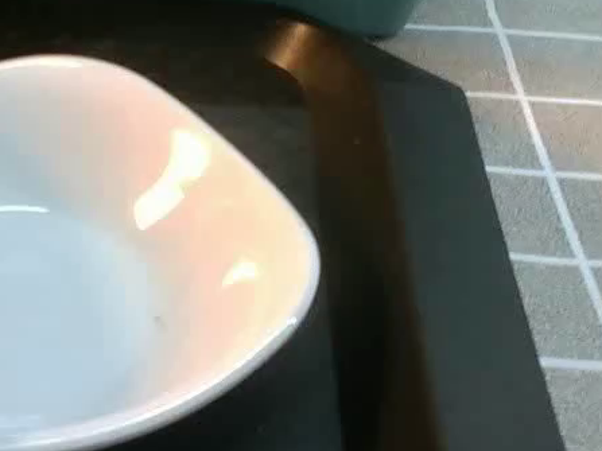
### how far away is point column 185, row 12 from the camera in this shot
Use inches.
15.7

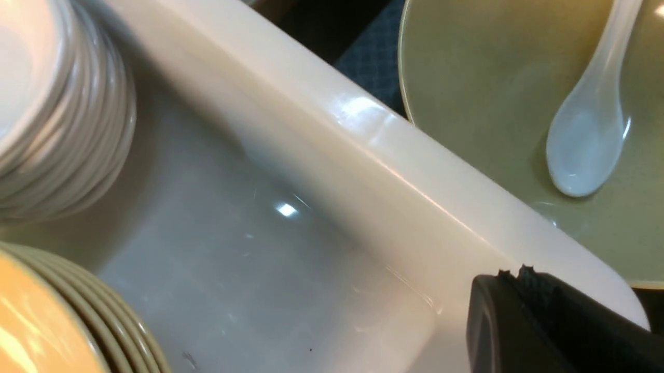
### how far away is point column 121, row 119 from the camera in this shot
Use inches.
10.8

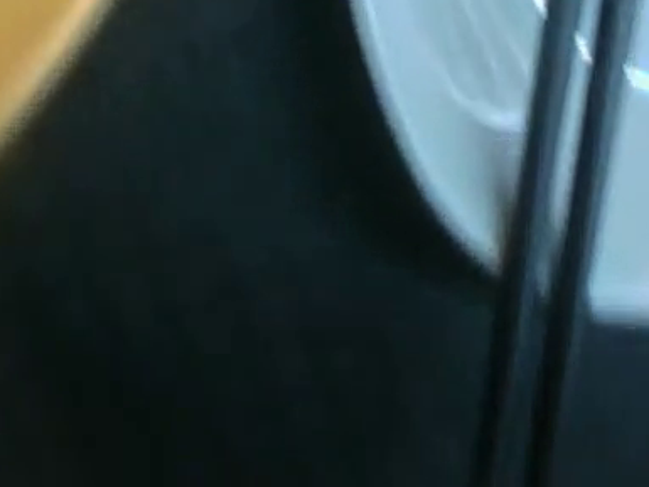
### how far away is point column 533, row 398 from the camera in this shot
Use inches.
10.7

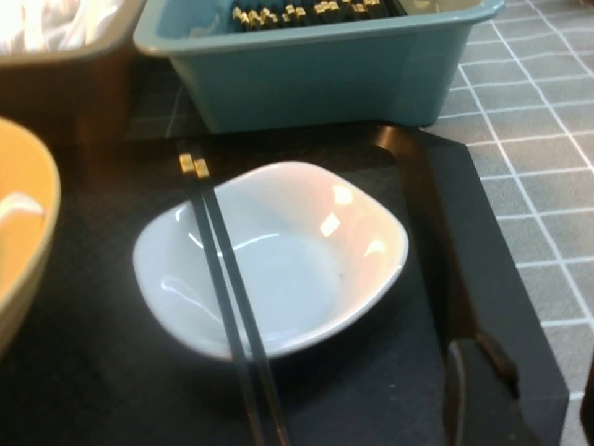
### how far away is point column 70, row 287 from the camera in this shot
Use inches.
12.9

